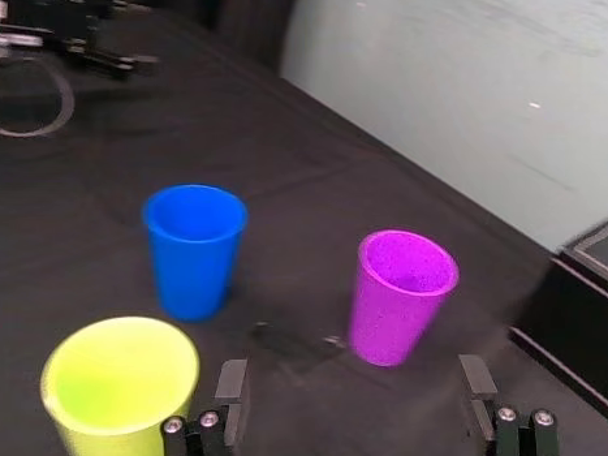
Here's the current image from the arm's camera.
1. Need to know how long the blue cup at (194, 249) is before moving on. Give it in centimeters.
9.7 cm.
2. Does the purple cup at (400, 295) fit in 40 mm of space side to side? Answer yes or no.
No.
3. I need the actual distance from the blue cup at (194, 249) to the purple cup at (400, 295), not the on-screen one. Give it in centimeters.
Approximately 12.9 cm.
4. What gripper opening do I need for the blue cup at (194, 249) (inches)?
2.2 in or so.
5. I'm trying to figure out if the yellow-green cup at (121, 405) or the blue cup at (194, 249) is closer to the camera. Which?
The yellow-green cup, it seems.
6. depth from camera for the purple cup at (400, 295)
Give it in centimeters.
I'd estimate 31.4 cm.
